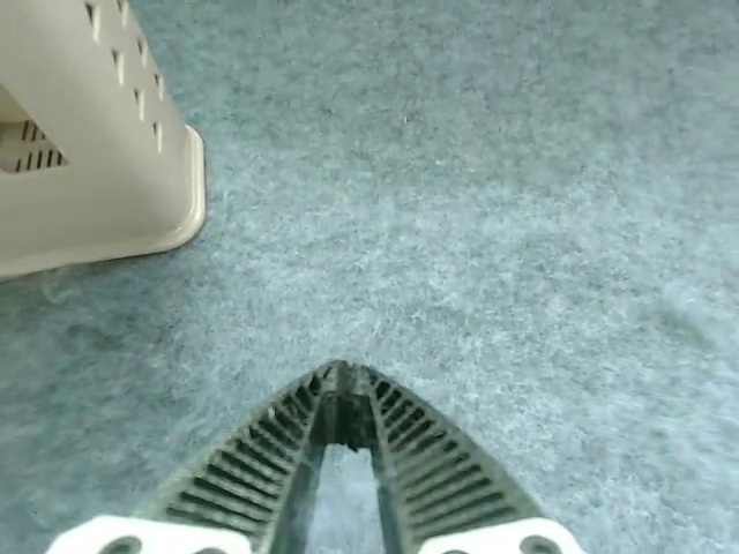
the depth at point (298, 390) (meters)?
Depth: 0.114 meters.
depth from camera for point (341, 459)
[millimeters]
Close to 182 millimeters.
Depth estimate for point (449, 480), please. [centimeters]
8.8 centimeters or so.
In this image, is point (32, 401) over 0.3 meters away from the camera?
No.
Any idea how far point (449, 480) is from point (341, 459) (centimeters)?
Approximately 10.2 centimeters.
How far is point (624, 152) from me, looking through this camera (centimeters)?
24.4 centimeters, roughly.
